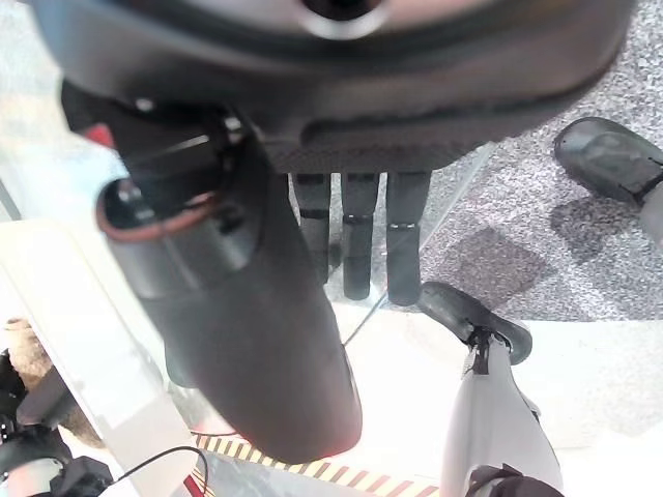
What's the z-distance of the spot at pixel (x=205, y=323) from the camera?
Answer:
It's roughly 66 millimeters from the lens.
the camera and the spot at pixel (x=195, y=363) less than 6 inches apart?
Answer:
yep
